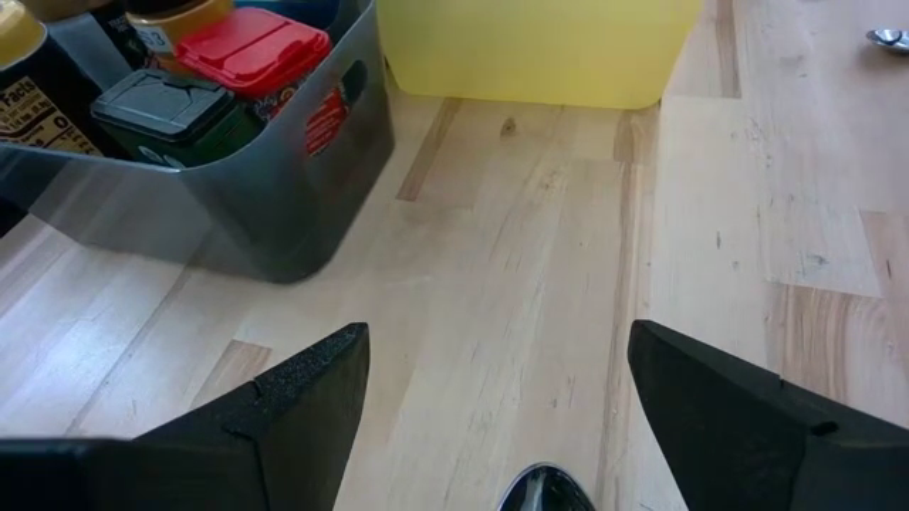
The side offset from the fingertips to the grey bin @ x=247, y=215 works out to 94 millimeters to the left.
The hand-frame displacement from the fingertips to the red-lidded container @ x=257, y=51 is 93 millimeters to the left, 72 millimeters up and 108 millimeters forward.
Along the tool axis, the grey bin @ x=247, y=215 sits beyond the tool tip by 80 millimeters.
